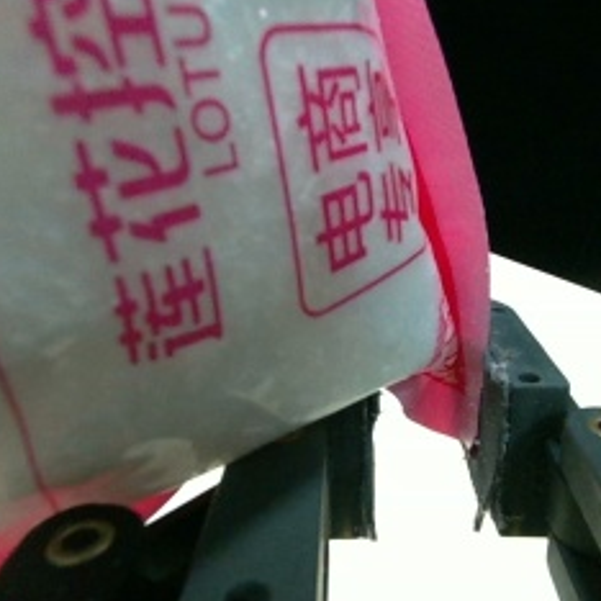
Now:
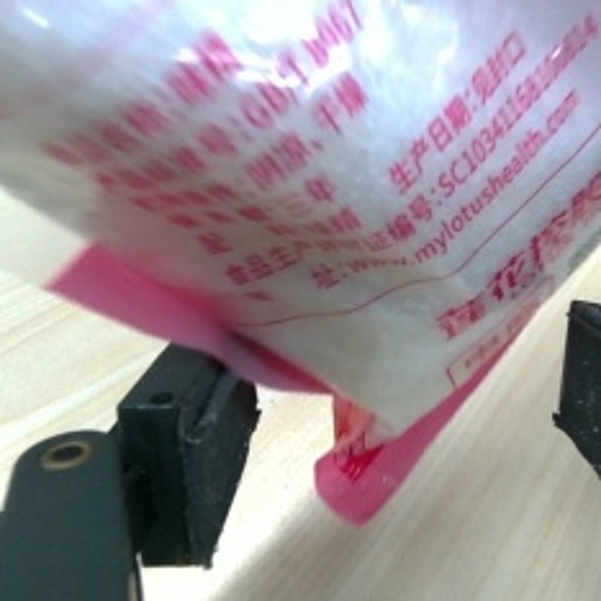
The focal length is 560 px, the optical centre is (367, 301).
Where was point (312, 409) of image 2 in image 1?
hidden
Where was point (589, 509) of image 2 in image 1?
out of view
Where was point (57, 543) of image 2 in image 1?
on the gripper
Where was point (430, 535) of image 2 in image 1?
out of view
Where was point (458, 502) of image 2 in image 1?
out of view
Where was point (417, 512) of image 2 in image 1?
out of view
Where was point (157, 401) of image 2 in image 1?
on the gripper
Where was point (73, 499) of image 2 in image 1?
on the gripper
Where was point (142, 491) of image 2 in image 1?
on the gripper
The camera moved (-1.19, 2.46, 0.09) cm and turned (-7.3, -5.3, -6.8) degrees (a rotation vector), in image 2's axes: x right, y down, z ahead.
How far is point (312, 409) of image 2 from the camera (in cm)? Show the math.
Same point in image 1: hidden, so can't triangulate
Estimated depth ≈ 17.1 cm
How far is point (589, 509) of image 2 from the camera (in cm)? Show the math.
Same point in image 1: out of view, so can't triangulate
Estimated depth ≈ 16.1 cm
